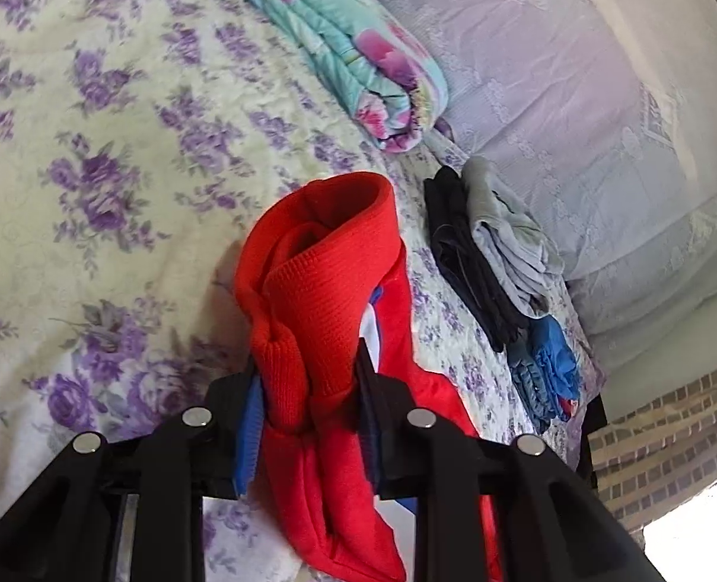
Which sits further from the lens, the spot at (277, 98) or the spot at (389, 50)? Reply in plain English.
Answer:
Depth comparison of the spot at (389, 50) and the spot at (277, 98): the farther is the spot at (389, 50).
hey which is further back, the spot at (124, 313) or the spot at (207, 325)
Reply in plain English.
Answer:
In this photo, of the spot at (124, 313) and the spot at (207, 325), the more distant one is the spot at (207, 325).
Does the spot at (59, 410) fall at a range of less than 17 centimeters from the camera? Return a boolean.
Answer:
True
camera to the spot at (162, 450) distance pls
Answer in centimeters. Reply in plain English.
Answer:
Seen from the camera, the spot at (162, 450) lies at a depth of 6.3 centimeters.
What's the as-the-crow-flies distance from the spot at (162, 450) to the spot at (207, 325), in centimeters? Reply in plain English.
Answer:
The vector from the spot at (162, 450) to the spot at (207, 325) has a length of 8.6 centimeters.
How far does the camera sit from the spot at (267, 250), in centimeters? Reply in plain English.
Answer:
In this image, the depth of the spot at (267, 250) is roughly 14.0 centimeters.
Determine the distance from the spot at (267, 250) to the spot at (124, 313). Answer in centimeters. Reply in plain English.
Answer:
The spot at (267, 250) and the spot at (124, 313) sit about 6.1 centimeters from each other.
